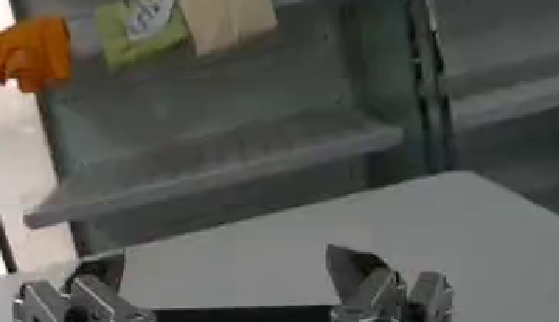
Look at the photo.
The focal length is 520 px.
[request] Which has the larger distance to the camera, the point at (149, 30) or the point at (188, 204)?
[reply] the point at (188, 204)
[request] distance the point at (104, 28) and the point at (514, 167)
Roughly is fine.
[reply] 1.2 m
[request] Determine whether the point at (118, 159) is positioned farther from the camera than the point at (104, 28). Return a boolean.
[reply] true
[request] Relative to the point at (148, 301), how far back does the point at (514, 167) sit? Roughly is fine.
[reply] 1.1 m
[request] Guess how far the point at (249, 142) is from the lens. Roughly is fine.
[reply] 1.4 m
